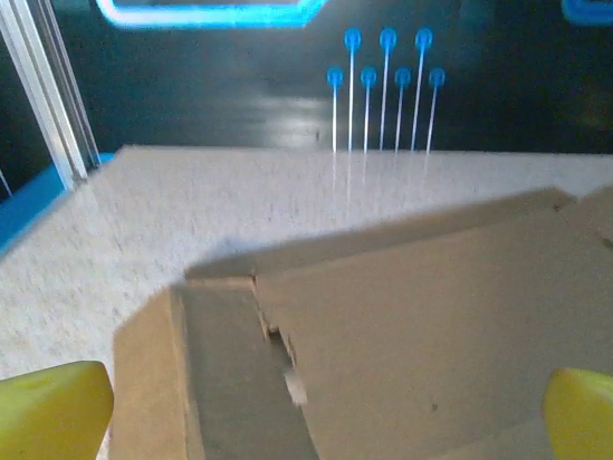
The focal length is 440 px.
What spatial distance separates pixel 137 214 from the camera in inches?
16.32

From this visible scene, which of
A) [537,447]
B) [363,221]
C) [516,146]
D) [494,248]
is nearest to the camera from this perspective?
[537,447]

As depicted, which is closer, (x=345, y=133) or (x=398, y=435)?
(x=398, y=435)

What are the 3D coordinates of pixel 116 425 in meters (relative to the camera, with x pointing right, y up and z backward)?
(-0.098, -0.101, -0.225)

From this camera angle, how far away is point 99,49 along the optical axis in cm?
48.5

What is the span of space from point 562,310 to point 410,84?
0.949 feet

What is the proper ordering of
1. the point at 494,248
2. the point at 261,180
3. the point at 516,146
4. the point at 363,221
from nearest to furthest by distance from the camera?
the point at 494,248 → the point at 363,221 → the point at 261,180 → the point at 516,146

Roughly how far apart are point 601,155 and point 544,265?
0.255m

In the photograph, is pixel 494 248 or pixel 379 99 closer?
pixel 494 248

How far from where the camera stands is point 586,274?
12.31 inches

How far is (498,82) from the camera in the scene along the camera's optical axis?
1.506 ft

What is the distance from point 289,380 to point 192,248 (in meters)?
0.166

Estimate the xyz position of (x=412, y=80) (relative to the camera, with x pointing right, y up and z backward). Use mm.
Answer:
(116, 162, -468)

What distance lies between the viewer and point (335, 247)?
35.1 cm

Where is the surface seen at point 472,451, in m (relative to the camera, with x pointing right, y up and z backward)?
(0.082, -0.110, -0.210)

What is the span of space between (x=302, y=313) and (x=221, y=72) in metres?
0.317

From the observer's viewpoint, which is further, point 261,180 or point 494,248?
point 261,180

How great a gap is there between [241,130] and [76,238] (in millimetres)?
224

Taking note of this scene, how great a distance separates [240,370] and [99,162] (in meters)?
0.421

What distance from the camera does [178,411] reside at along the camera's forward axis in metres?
0.209

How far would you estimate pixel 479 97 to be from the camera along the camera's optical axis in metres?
0.470

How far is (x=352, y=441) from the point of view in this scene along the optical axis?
21.4 centimetres

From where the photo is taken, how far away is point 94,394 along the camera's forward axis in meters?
0.090
